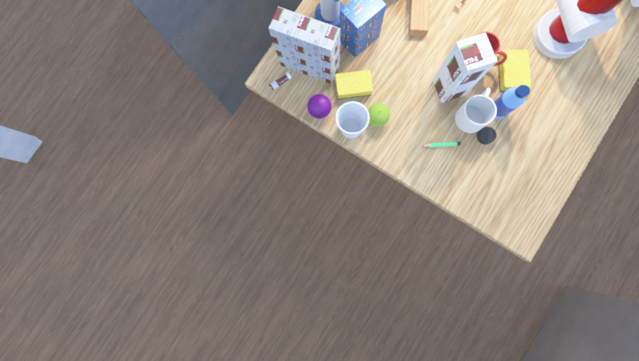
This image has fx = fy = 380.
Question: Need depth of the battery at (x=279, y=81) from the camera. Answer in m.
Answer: Around 1.050 m

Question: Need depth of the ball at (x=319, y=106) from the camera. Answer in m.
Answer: Around 0.986 m

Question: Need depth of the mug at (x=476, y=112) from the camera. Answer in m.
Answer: Around 1.028 m

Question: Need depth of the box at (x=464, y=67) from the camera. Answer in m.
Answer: Around 0.840 m

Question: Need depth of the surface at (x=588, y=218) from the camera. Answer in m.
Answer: Around 1.694 m

